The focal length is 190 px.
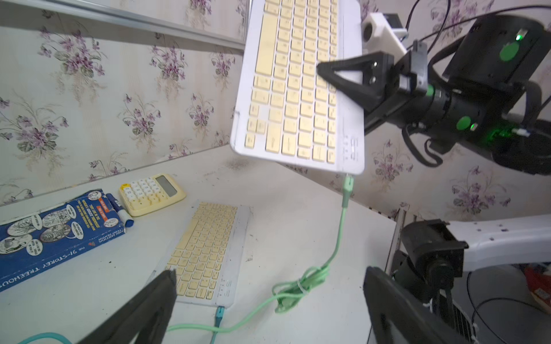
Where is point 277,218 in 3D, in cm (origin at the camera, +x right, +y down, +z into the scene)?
(1.5, 12.0, 50.8)

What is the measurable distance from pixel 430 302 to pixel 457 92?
0.34 m

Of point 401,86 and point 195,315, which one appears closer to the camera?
point 401,86

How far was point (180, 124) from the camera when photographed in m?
0.73

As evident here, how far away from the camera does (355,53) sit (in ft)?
0.82

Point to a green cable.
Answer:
[345,193]

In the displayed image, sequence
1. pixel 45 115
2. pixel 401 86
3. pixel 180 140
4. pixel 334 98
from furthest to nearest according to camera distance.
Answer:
pixel 180 140
pixel 45 115
pixel 334 98
pixel 401 86

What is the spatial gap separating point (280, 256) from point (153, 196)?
33.2 centimetres

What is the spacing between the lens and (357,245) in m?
0.47

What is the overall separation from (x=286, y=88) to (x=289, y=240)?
0.34m

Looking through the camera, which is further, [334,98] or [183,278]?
[183,278]

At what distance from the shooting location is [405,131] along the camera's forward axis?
24.4 centimetres

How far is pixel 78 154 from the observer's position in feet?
1.74

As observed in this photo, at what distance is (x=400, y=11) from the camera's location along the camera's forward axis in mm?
520

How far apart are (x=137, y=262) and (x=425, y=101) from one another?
0.50 m

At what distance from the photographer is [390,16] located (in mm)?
253

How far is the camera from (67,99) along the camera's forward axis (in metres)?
0.48

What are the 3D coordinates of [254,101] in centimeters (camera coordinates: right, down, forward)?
(-1.8, -6.5, 19.5)
